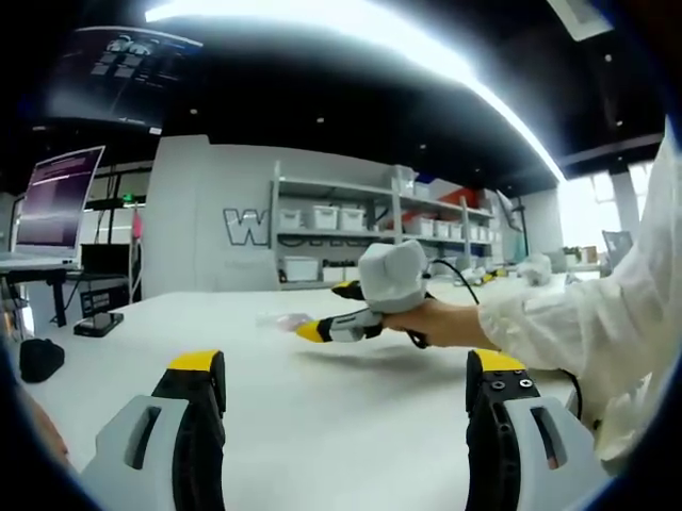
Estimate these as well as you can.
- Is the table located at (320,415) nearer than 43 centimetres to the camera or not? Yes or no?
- Yes.
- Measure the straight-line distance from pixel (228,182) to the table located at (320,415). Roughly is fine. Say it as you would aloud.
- Three hundred five centimetres.
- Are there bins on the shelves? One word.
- Yes
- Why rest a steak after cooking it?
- So its juices redistribute
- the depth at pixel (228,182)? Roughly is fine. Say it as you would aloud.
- Two hundred fifty-seven centimetres.
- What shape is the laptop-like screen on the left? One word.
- Rectangular
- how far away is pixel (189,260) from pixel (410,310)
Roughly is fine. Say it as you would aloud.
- Two hundred eighty-eight centimetres.
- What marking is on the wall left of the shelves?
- Large dark outlined letters
